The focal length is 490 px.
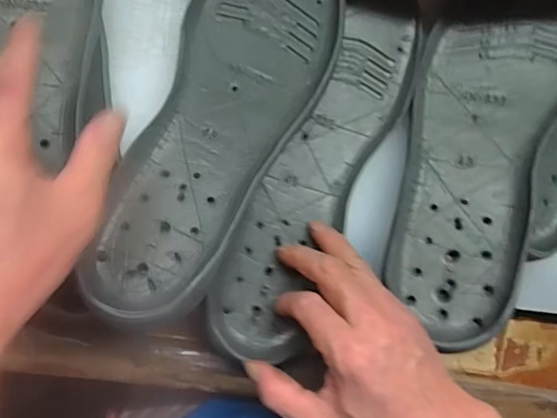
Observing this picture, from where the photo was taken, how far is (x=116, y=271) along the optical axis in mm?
300

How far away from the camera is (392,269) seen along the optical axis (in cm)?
37.7

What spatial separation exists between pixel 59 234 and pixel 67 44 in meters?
0.171

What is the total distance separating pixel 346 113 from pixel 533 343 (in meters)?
0.276

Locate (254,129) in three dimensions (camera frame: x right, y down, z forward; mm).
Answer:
(-18, -55, 341)

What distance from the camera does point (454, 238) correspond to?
1.251ft

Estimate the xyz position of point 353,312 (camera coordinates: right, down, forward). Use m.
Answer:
(0.045, 0.064, 0.310)

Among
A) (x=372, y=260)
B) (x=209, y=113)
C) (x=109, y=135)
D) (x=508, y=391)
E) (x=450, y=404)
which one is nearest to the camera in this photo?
(x=109, y=135)

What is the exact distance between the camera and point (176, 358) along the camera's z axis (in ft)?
1.224

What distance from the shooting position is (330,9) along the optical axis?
0.368 m

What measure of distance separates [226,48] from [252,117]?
0.057 metres

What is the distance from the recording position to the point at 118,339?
36.2 cm

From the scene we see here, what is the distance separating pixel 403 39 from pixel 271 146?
15.3cm

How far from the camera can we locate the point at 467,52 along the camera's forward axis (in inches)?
16.03

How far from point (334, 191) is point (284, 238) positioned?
0.174 feet

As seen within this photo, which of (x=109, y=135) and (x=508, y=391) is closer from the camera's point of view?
(x=109, y=135)

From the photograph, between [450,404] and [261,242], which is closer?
[450,404]

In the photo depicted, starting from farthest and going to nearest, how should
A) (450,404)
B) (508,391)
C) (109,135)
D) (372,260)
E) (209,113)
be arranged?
(508,391) > (372,260) > (209,113) > (450,404) > (109,135)

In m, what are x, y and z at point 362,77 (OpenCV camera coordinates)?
(0.064, -0.103, 0.400)

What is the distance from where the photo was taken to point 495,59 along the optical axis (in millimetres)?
403

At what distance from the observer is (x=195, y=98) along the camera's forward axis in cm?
34.1

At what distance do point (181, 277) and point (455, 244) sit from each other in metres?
0.205

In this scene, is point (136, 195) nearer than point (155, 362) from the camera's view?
Yes
